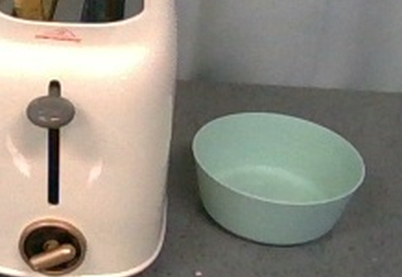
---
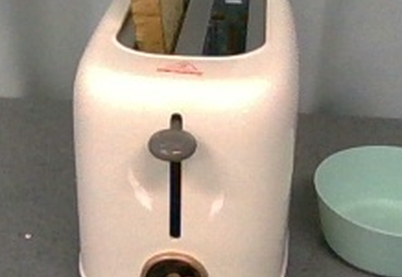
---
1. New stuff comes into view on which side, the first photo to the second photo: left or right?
left
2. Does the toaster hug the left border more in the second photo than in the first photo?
no
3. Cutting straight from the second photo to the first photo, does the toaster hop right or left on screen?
left
